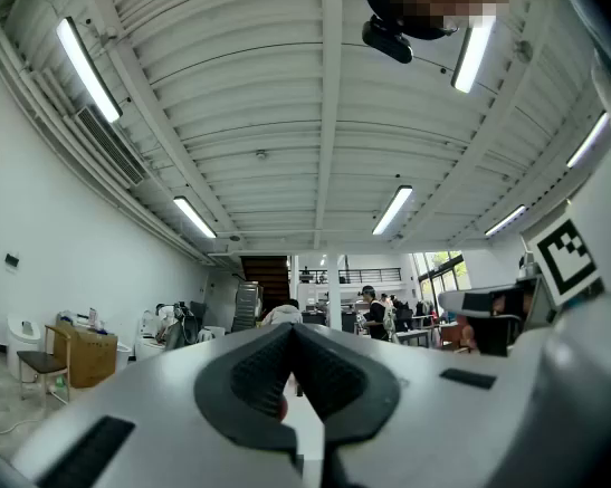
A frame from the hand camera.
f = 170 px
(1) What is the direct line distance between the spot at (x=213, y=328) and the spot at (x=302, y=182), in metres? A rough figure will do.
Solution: 3.4
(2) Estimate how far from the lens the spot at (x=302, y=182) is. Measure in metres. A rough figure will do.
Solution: 2.3
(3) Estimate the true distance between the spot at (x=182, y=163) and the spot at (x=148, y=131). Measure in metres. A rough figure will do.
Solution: 0.6
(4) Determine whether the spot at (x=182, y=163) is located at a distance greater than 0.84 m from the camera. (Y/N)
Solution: Y.
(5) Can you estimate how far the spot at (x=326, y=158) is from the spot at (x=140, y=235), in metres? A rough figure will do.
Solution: 3.6
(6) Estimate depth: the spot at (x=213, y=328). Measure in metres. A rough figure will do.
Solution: 3.0
